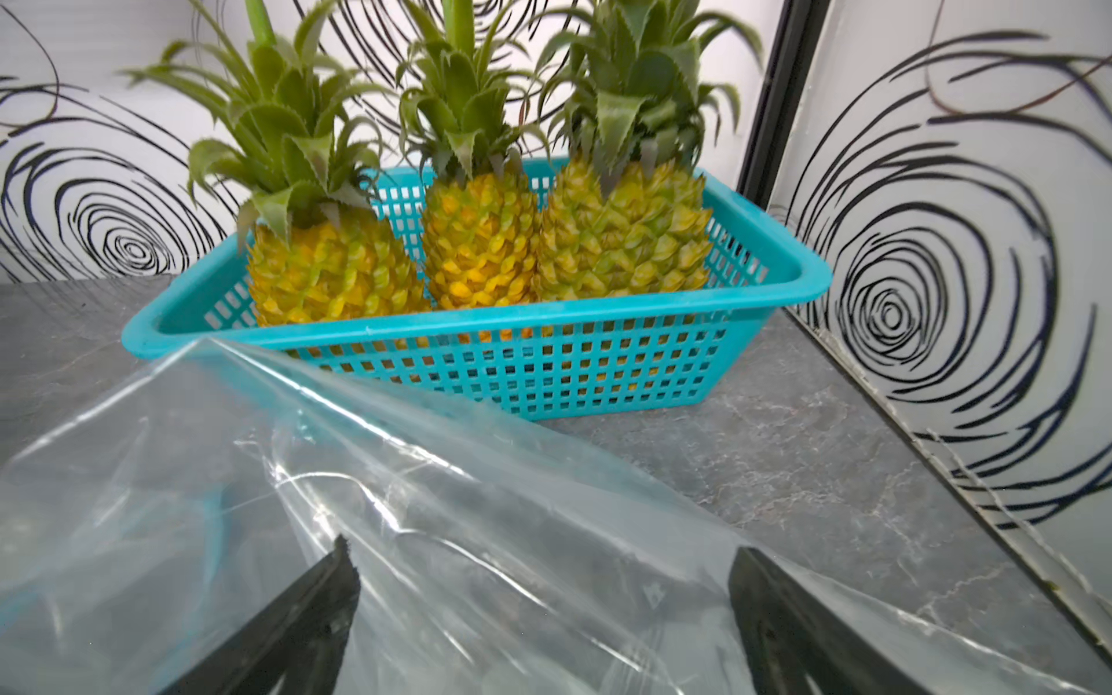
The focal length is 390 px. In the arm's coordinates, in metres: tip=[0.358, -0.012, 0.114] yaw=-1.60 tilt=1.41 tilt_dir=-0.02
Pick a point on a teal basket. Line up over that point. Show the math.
Teal basket: at (619, 353)
Where the gripper would land: below the image
Offset right in the image ~ 0.038 m
Offset up in the image ~ 0.126 m
Image right, in the arm's axes = (cos(yaw), sin(yaw)) = (cos(-1.60), sin(-1.60)) = (-0.029, -1.000)
Image up, in the arm's axes = (-sin(yaw), cos(yaw)) = (1.000, -0.029)
Move = offset right * image right + offset up * image up = 0.038 * (-0.029, -1.000) + 0.126 * (1.000, -0.029) = (0.125, -0.042) m
Target = tip + move = (0.358, -0.012) + (0.125, -0.042) = (0.483, -0.054) m
Distance to move = sqrt(0.125**2 + (-0.042)**2) = 0.132 m
Lined up to begin with (within 0.02 m)? 0.132 >= 0.02, so no
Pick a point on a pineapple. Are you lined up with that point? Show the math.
Pineapple: at (330, 269)
Where the gripper would land: below the image
Offset right in the image ~ -0.112 m
Offset up in the image ~ 0.137 m
Image right, in the arm's axes = (cos(yaw), sin(yaw)) = (cos(-1.60), sin(-1.60)) = (-0.029, -1.000)
Image up, in the arm's axes = (-sin(yaw), cos(yaw)) = (1.000, -0.029)
Move = offset right * image right + offset up * image up = -0.112 * (-0.029, -1.000) + 0.137 * (1.000, -0.029) = (0.140, 0.108) m
Target = tip + move = (0.358, -0.012) + (0.140, 0.108) = (0.498, 0.096) m
Distance to move = sqrt(0.140**2 + 0.108**2) = 0.177 m
Lined up (within 0.02 m)? 0.177 >= 0.02, so no
